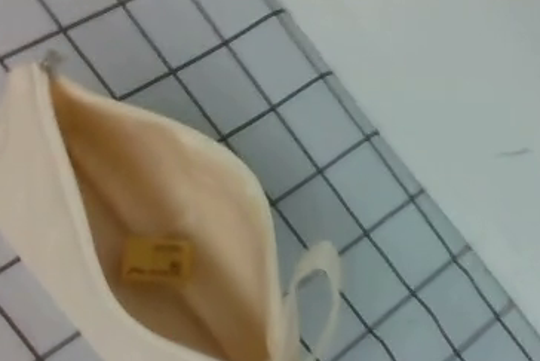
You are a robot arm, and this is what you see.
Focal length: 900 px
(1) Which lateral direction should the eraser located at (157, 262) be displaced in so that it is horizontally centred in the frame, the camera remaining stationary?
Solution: Right.
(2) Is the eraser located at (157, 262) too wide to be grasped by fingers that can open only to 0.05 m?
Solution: No.
